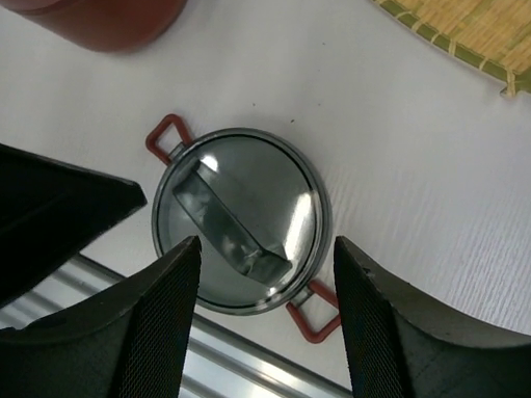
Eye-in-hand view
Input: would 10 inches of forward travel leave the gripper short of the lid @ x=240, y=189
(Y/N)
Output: N
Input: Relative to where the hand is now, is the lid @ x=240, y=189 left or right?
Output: left
